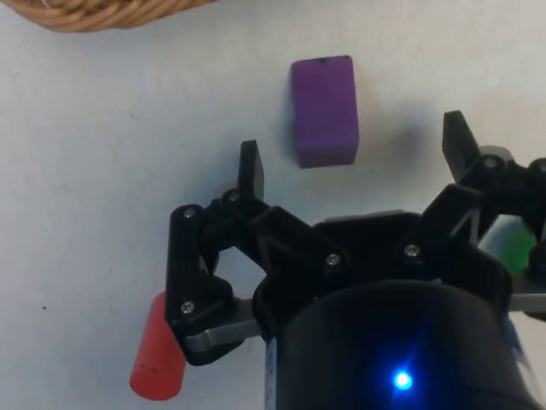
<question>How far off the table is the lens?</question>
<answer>It's 9.6 inches up.</answer>
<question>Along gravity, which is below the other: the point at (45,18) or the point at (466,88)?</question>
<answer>The point at (466,88) is lower.</answer>
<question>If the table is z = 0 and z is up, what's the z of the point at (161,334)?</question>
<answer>Its height is 1.4 inches.</answer>
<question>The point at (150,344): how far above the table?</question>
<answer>Its height is 1.7 inches.</answer>
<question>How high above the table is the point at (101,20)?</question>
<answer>Its height is 2.5 inches.</answer>
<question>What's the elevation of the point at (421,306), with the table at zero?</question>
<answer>It's 6.3 inches up.</answer>
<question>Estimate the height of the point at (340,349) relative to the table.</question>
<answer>Its height is 6.7 inches.</answer>
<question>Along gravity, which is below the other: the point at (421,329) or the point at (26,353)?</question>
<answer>It's the point at (26,353).</answer>
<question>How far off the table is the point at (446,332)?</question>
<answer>Its height is 6.6 inches.</answer>
